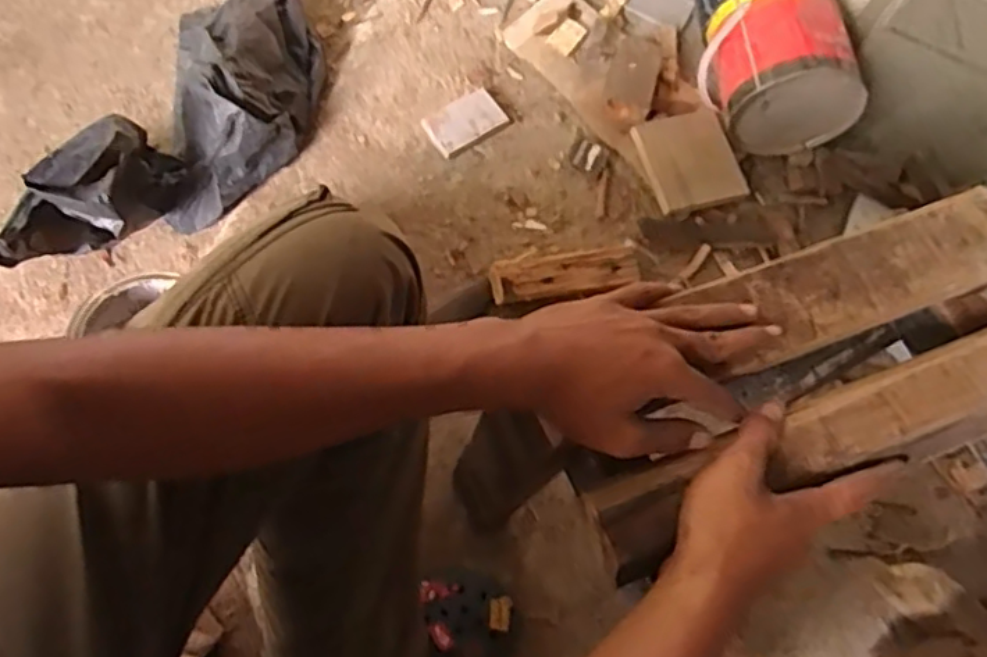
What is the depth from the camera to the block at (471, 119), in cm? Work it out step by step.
Edges: (431, 144), (498, 103)
Actual size across the line of sight ≈ 10.1 cm
Size in the image = √((498 - 431)² + (144 - 103)²) = 79 px
Focal length ≈ 780 px
Depth = focal length × actual size / size in the image = 780 × 10.1 / 79 = 99.7 cm
